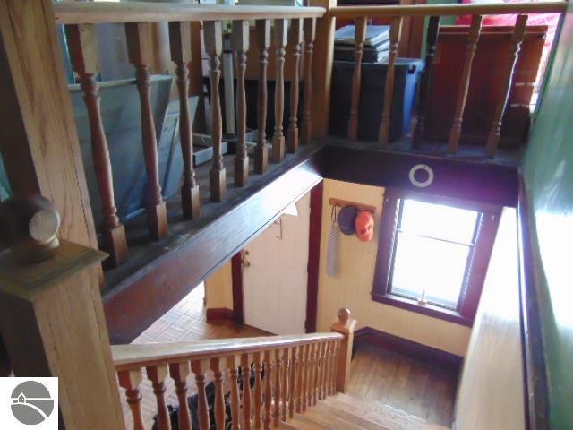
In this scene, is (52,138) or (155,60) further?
(155,60)

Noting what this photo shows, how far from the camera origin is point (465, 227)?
3896 mm

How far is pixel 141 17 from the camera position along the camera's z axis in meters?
1.08

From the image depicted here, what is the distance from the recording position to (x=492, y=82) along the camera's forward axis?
7.67 ft

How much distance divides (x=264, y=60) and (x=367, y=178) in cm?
105

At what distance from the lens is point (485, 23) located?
10.3 feet

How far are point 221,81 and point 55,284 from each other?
7.05 ft

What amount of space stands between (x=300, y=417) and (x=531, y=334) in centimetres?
212

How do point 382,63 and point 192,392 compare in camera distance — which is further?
point 192,392

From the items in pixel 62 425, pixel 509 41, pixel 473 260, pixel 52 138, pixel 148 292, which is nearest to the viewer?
pixel 62 425

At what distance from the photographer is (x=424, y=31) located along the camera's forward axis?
11.0ft

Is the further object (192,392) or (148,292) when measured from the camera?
(192,392)

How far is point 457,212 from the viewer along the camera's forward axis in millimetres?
3883

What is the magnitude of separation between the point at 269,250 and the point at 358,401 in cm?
190

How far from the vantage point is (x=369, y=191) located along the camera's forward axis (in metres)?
4.06

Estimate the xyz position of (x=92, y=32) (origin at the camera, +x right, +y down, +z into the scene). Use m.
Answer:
(-0.46, -0.44, 0.99)

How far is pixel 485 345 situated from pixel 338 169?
1.40 m

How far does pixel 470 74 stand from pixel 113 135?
6.30 feet

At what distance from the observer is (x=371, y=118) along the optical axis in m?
2.44

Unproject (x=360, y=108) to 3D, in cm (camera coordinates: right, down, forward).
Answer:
(44, -63, 244)

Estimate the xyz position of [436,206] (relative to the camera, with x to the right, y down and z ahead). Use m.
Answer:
(1.43, -0.08, 3.95)

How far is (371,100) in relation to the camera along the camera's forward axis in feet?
7.84

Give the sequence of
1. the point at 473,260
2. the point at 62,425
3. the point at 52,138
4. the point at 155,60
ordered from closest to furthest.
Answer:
the point at 62,425 → the point at 52,138 → the point at 155,60 → the point at 473,260
